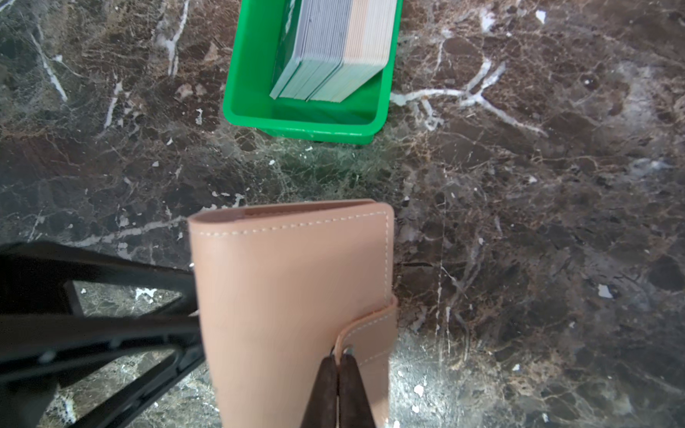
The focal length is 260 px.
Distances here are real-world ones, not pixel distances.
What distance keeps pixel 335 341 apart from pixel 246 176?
13.8 cm

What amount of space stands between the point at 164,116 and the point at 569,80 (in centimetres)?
28.5

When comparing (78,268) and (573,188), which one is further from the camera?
(573,188)

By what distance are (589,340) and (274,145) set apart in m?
0.222

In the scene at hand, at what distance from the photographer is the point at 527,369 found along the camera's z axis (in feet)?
0.485

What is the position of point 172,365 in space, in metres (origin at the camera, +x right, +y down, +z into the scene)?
(-0.067, 0.056, 0.098)

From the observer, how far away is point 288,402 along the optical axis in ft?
0.316

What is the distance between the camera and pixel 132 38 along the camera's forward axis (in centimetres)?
22.4

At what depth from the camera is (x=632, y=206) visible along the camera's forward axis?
0.149m

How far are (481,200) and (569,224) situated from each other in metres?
0.048

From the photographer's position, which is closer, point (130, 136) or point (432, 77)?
point (432, 77)

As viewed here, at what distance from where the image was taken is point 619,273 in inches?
5.74

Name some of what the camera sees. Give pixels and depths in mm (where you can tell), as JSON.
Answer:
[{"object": "green tray", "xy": [244, 102], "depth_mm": 160}, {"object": "tan card holder", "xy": [288, 287]}]

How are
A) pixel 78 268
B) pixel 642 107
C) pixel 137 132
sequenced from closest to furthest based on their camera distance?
pixel 78 268 < pixel 642 107 < pixel 137 132

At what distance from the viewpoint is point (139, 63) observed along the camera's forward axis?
0.219 metres

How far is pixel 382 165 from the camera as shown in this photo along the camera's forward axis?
17.5 cm

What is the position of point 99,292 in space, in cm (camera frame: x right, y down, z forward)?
(-19.8, 5.9, 20.2)

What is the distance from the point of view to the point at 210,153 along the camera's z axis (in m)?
0.198
